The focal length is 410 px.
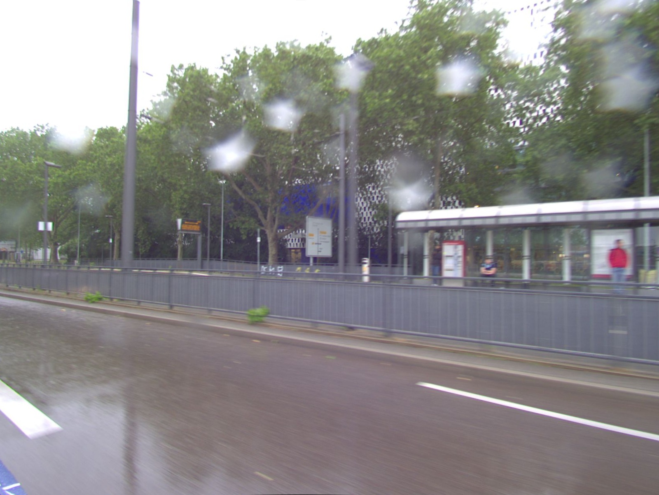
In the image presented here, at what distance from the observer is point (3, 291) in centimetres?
1533

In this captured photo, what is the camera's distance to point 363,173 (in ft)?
172

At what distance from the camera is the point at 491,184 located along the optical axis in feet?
104

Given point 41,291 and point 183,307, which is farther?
point 41,291

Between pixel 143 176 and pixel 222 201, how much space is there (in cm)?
933

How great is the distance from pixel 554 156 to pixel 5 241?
91204 millimetres

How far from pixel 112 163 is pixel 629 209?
41366 millimetres

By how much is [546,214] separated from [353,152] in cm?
1087

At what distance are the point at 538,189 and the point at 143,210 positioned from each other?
4536 cm

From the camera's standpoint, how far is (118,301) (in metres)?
11.0

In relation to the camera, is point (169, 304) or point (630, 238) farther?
point (630, 238)

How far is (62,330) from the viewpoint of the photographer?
1285 centimetres

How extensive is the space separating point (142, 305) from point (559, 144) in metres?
23.0

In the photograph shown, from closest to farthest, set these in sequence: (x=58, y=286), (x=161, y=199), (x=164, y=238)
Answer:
(x=58, y=286) → (x=161, y=199) → (x=164, y=238)

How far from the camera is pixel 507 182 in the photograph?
103 ft

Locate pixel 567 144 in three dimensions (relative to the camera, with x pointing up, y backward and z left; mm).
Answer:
(5586, -23742, -13197)

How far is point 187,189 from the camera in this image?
32.4 m

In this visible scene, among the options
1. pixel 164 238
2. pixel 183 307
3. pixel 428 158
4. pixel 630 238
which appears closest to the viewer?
pixel 183 307

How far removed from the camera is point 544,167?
24.6 m

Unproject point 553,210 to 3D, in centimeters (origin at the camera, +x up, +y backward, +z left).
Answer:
(128, -1505, -789)

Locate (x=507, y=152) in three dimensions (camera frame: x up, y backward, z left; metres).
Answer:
(7.08, -32.35, -13.53)

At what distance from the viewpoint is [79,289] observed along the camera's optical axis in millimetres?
12241

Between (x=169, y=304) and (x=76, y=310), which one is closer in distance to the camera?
(x=169, y=304)
